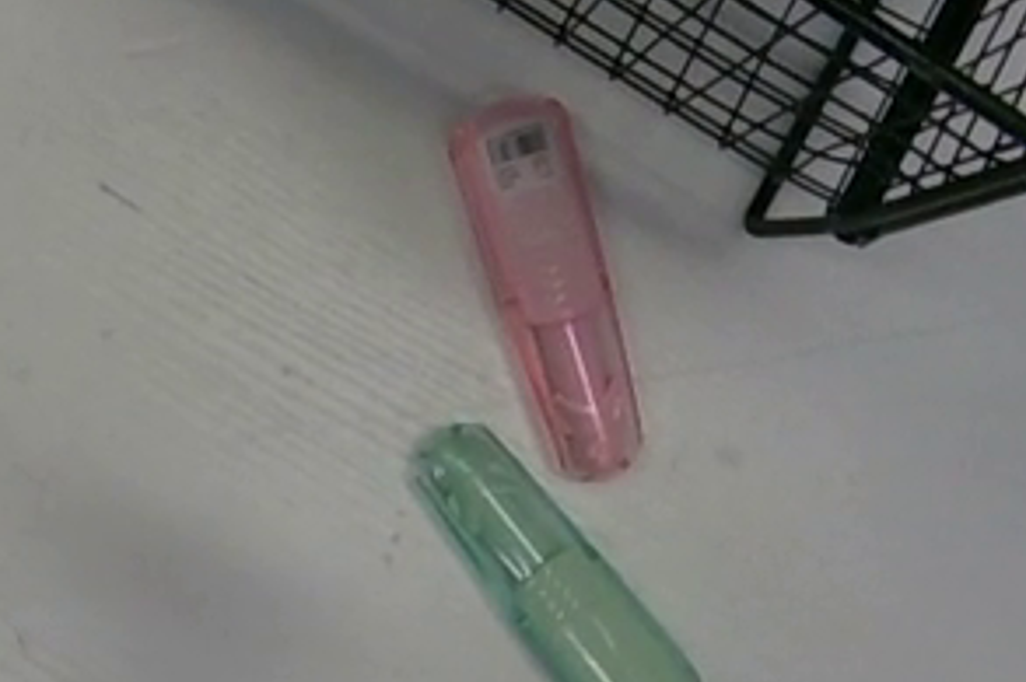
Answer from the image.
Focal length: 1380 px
**Question:** How far away does the object located at <548, 292> sit from the point where this was shot?
**Answer:** 30.1cm

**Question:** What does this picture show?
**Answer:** It shows two long plastic items with clear ends, one pink and one green, lying on a pale surface near a black wire mesh object.

**Question:** Need the object located at <548, 292>'s length.
**Answer:** 8.4cm

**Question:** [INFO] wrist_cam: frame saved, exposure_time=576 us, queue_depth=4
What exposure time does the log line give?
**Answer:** The log line gives an exposure time of 576 us.

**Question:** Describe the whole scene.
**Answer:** A pink plastic item and a green one lie on a whitish surface that has some faint marks and specks. The green one is cut off by the bottom edge of the photo, and the pink one has a small printed label. Part of a black wire mesh object can be seen in the top right corner.

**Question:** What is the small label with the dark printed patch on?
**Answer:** The pink plastic item.

